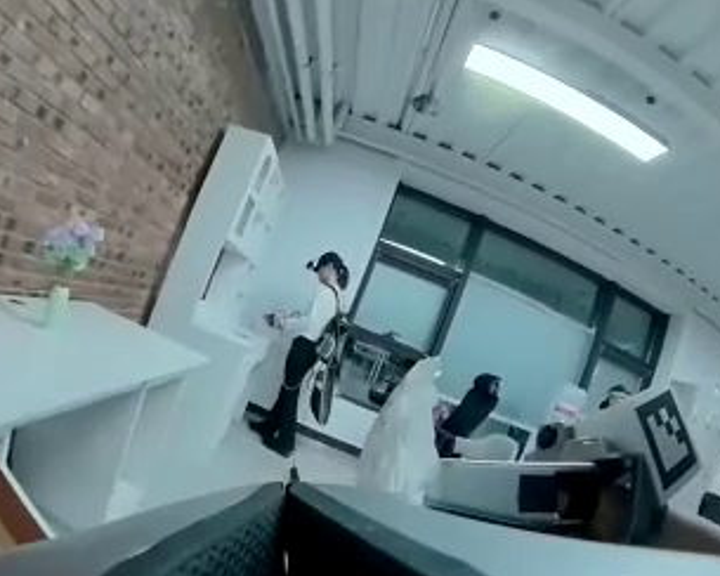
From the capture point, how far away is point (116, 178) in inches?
50.63

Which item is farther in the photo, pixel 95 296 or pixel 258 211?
pixel 258 211

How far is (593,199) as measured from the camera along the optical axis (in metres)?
3.375

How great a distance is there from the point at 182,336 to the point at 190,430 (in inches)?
22.70

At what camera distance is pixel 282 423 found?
2599mm

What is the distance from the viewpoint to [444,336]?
12.238 feet

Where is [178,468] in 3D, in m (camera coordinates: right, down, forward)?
(-1.009, 1.046, 1.713)

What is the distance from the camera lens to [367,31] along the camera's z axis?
233.1 cm

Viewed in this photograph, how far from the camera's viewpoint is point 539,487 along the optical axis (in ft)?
0.578

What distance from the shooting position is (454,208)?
393.7 cm

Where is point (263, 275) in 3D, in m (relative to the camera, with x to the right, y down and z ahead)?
(-0.896, -0.128, 3.241)

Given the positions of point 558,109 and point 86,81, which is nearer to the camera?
point 86,81

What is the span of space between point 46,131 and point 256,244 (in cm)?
187.2

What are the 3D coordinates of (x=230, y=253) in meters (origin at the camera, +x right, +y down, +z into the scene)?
(-0.994, -0.276, 2.629)

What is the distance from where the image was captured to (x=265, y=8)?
1805mm

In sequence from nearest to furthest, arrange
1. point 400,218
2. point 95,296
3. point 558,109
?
1. point 95,296
2. point 558,109
3. point 400,218

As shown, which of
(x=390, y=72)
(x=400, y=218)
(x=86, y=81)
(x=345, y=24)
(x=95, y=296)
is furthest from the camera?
(x=400, y=218)

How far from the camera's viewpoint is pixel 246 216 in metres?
2.171

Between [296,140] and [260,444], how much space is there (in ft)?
9.432

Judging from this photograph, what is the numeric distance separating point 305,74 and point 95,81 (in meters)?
1.705

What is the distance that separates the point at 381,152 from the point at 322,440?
2940 millimetres

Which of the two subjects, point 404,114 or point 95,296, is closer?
point 95,296

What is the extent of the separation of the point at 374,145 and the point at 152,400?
306.8cm
